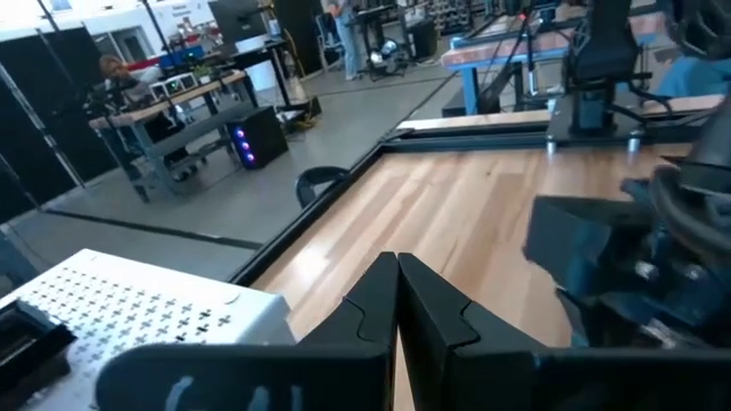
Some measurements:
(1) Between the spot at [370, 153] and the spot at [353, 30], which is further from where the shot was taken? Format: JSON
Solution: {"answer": "spot at [353, 30]"}
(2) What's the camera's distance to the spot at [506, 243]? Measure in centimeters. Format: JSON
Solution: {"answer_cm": 42}
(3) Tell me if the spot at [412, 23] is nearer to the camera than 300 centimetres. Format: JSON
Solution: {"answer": false}
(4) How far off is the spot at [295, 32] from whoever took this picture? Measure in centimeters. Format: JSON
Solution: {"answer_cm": 478}
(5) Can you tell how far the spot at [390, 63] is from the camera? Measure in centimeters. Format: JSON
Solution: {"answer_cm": 527}
